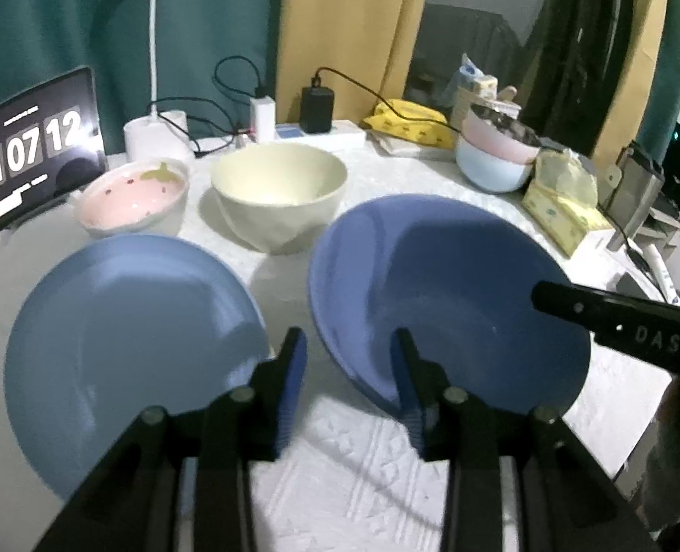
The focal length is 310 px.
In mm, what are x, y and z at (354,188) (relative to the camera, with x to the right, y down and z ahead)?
(18, -107, 362)

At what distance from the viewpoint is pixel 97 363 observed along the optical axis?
0.514ft

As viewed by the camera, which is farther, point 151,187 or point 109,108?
point 109,108

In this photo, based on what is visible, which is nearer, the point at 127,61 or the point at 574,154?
the point at 127,61

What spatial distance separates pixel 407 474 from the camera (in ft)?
0.503

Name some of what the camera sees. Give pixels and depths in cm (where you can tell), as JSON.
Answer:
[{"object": "cream bowl", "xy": [278, 190], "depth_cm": 30.5}, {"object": "large dark blue bowl", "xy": [447, 299], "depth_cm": 22.5}, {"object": "flat blue plate", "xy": [129, 349], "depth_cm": 17.1}, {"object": "clock tablet", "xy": [30, 150]}, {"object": "pink spotted bowl", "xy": [134, 199], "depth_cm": 26.6}]

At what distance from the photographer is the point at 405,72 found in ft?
1.384

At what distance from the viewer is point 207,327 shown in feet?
0.624

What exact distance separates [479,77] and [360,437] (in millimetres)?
550

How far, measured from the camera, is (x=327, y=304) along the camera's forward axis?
0.157 meters

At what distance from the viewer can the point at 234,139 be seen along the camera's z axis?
16.47 inches

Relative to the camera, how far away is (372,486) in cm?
14.7

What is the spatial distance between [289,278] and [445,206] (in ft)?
0.449

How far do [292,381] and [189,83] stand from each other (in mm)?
433

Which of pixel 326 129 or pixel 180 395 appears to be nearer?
pixel 180 395

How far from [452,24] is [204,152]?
94.0 centimetres

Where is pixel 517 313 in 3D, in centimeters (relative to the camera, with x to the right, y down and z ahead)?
(12.6, 2.8, 19.1)

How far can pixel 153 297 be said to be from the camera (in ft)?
0.637
